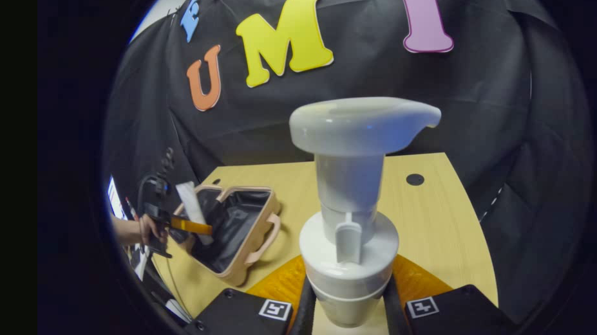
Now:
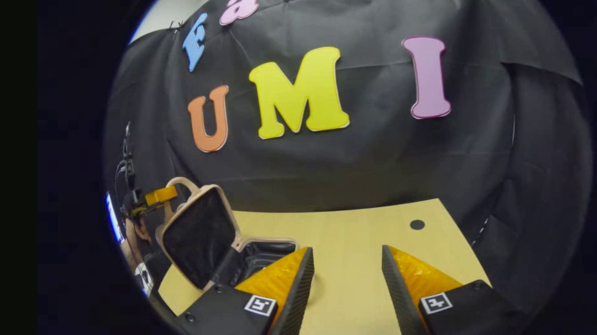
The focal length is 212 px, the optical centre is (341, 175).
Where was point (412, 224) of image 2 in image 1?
[409, 178]
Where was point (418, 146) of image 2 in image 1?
[416, 87]
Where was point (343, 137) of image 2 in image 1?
[329, 76]
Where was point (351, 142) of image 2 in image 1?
[337, 80]
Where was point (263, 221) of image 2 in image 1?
[255, 173]
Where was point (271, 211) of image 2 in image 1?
[265, 162]
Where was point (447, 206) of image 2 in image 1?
[454, 162]
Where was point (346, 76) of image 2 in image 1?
[328, 13]
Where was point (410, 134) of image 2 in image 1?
[405, 69]
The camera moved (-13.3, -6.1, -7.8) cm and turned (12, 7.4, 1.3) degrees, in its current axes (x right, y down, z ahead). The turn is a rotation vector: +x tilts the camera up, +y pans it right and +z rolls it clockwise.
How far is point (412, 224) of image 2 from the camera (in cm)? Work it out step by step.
Match in image 1: (409, 178)
Lens distortion: too large to triangulate
Estimated depth ~ 71.8 cm
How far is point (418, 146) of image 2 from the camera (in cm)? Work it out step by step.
Match in image 1: (416, 87)
Lens distortion: too large to triangulate
Estimated depth ~ 72.2 cm
